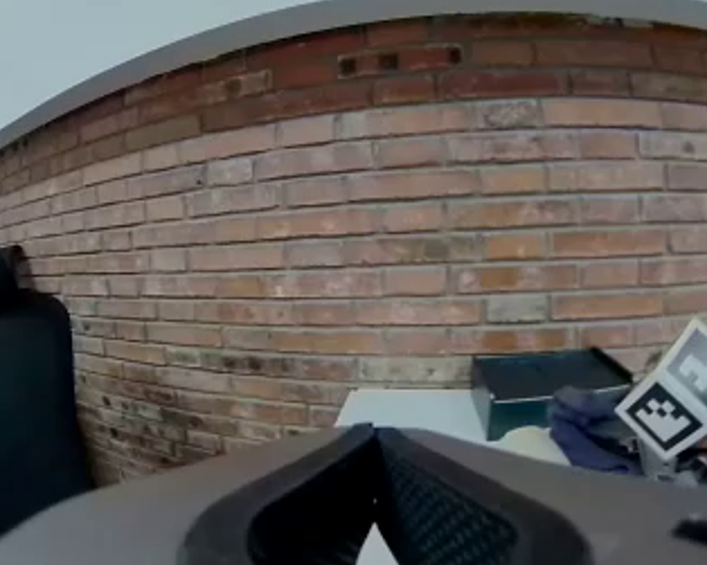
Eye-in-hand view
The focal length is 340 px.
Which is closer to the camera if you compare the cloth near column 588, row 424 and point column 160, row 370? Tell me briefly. I'd say the cloth near column 588, row 424.
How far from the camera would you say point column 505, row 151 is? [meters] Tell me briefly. Point column 505, row 151 sits about 0.535 metres away.
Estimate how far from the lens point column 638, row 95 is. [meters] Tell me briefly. Approximately 0.448 metres.
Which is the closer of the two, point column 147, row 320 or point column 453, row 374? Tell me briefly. Point column 453, row 374 is closest.
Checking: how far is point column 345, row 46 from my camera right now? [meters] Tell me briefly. It's 0.558 metres away.
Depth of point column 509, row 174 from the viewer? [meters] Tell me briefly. I'd say 0.541 metres.
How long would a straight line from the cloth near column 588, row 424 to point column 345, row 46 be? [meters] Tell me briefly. roughly 0.713 metres
